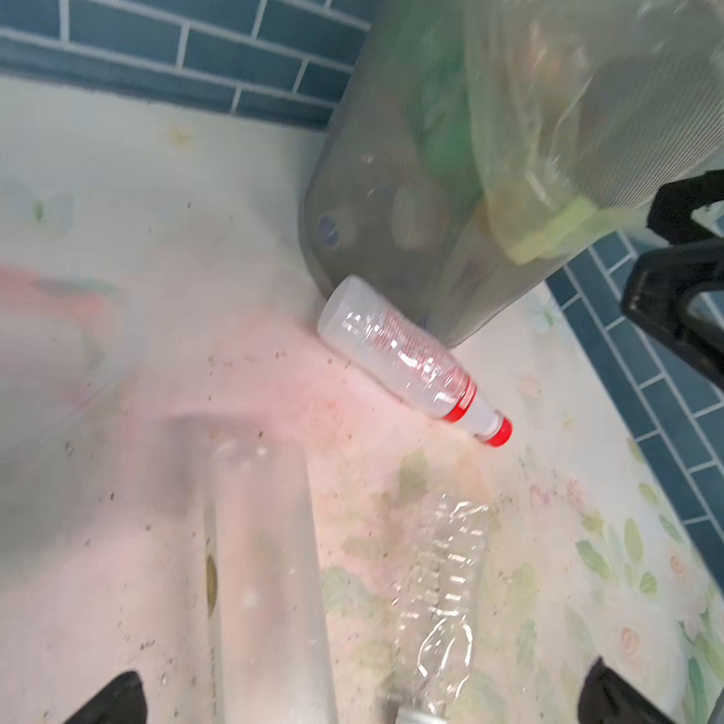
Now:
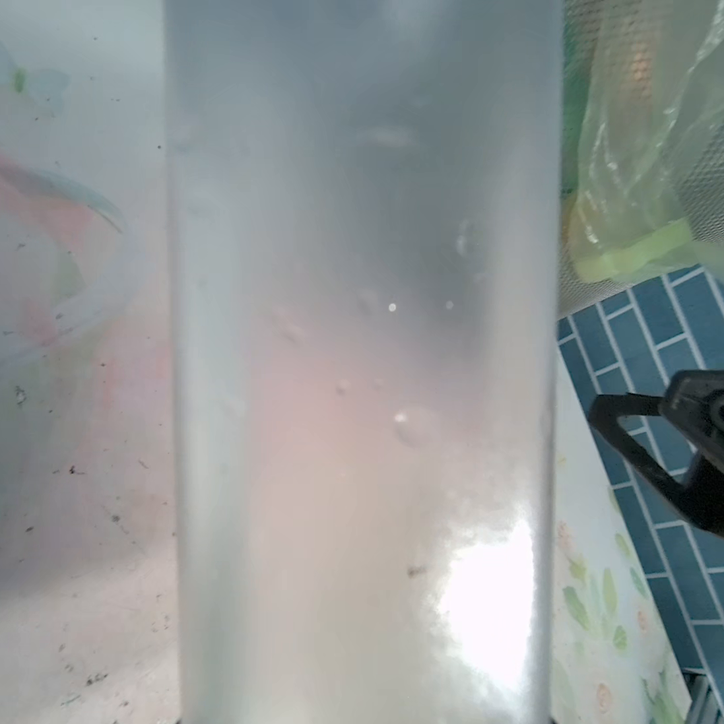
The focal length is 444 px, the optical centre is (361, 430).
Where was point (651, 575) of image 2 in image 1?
[690, 520]
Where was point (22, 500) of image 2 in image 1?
[79, 523]
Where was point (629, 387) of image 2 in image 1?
[639, 338]
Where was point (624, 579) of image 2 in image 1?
[651, 527]
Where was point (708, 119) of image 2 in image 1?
[563, 118]
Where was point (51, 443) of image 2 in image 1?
[95, 479]
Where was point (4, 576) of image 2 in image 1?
[74, 578]
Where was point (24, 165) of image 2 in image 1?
[50, 275]
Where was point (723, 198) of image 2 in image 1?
[605, 174]
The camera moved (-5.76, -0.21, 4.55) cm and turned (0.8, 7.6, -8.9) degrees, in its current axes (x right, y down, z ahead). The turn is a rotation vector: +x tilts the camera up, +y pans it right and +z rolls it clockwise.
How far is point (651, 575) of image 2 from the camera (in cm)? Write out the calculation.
Match in image 1: (690, 520)
Lens distortion: small, but non-square pixels can throw off triangulation
Depth by eye ≈ 64.0 cm
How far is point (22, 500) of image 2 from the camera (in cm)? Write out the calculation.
Match in image 1: (79, 523)
Lens distortion: small, but non-square pixels can throw off triangulation
Depth by eye ≈ 18.2 cm
